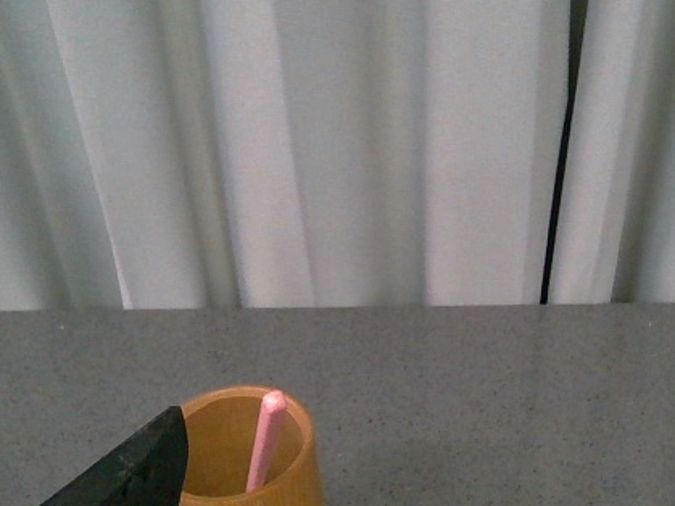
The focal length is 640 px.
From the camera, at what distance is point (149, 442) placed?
0.090 m

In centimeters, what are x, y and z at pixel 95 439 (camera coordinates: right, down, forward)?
(-18.9, 14.7, 51.2)

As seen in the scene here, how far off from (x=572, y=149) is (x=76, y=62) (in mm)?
442

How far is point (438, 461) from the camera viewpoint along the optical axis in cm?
46.5

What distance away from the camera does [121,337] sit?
0.642m

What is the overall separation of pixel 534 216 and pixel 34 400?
48.2 cm

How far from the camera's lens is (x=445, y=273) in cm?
65.1

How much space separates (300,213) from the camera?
62.3 cm

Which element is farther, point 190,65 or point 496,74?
point 190,65

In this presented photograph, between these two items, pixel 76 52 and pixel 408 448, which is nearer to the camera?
pixel 408 448

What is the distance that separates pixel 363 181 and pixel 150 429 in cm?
54.0

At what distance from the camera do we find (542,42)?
21.02 inches

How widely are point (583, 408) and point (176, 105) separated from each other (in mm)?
445

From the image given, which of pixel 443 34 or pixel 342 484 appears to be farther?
pixel 443 34

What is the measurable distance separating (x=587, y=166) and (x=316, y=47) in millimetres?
270

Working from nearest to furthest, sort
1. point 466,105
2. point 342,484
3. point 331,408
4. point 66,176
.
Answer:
1. point 342,484
2. point 331,408
3. point 466,105
4. point 66,176

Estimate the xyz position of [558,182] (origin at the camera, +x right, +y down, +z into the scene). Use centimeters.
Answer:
(21.9, -7.0, 62.5)

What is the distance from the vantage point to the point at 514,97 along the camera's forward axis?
0.556 meters

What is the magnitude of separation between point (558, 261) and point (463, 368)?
0.565ft

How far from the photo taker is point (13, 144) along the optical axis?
64.8cm

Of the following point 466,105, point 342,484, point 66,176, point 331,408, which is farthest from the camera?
point 66,176

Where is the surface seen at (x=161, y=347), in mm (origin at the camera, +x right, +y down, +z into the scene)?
(-167, 90, 623)

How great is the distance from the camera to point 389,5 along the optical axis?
0.554 meters
